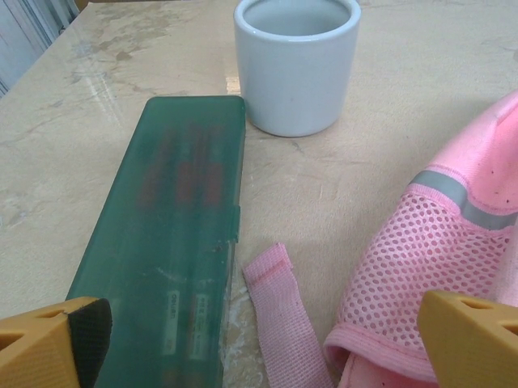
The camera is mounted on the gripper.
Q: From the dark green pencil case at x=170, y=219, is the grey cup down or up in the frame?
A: up
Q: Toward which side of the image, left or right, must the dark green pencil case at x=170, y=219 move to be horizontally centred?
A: right
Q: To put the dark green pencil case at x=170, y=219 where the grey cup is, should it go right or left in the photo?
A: right
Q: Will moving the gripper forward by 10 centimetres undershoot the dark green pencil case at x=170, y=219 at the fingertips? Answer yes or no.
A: no
